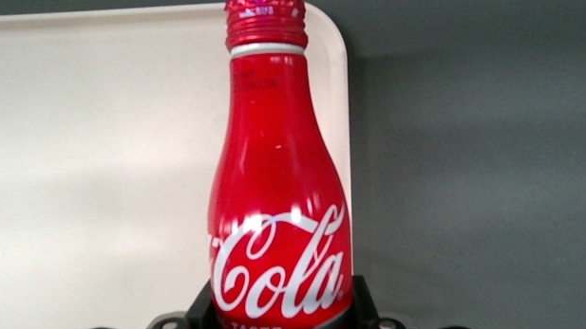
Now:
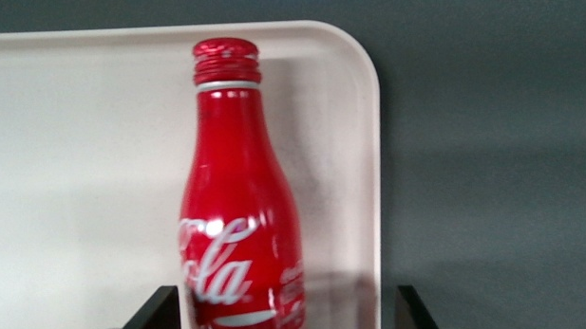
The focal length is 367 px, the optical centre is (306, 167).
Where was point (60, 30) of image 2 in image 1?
[73, 11]
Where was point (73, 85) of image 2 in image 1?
[87, 60]
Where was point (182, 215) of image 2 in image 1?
moved
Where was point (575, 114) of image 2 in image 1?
[512, 76]
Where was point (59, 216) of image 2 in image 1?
[81, 173]
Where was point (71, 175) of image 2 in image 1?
[90, 138]
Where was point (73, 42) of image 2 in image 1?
[85, 21]
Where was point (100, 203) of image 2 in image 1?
[115, 160]
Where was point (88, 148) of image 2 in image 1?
[103, 114]
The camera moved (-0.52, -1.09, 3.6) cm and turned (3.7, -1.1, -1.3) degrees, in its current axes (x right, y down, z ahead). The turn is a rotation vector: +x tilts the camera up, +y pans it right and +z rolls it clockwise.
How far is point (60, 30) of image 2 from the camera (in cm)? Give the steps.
Match in image 1: (73, 11)
Lens distortion: small
Corrected for the turn = (73, 11) rotated by (-3.7, 1.1, 1.3) degrees = (92, 35)
Shift in x = 92 − 60 = 32 px
Pixels from centre = 92 − 306 = -214 px
Depth = (focal length × move right − pixels from centre × move ahead) ÷ shift = (367 × (-0.52) − (-214) × 3.6) ÷ 32 = (-190.84 − (-770.4)) ÷ 32 = 579.56 ÷ 32 = 18.1 cm
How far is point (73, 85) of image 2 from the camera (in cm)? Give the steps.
Match in image 1: (87, 60)
Lens distortion: small
Corrected for the turn = (87, 60) rotated by (-3.7, 1.1, 1.3) degrees = (102, 82)
Shift in x = 102 − 73 = 29 px
Pixels from centre = 102 − 306 = -204 px
Depth = (focal length × move right − pixels from centre × move ahead) ÷ shift = (367 × (-0.52) − (-204) × 3.6) ÷ 29 = (-190.84 − (-734.4)) ÷ 29 = 543.56 ÷ 29 = 18.7 cm
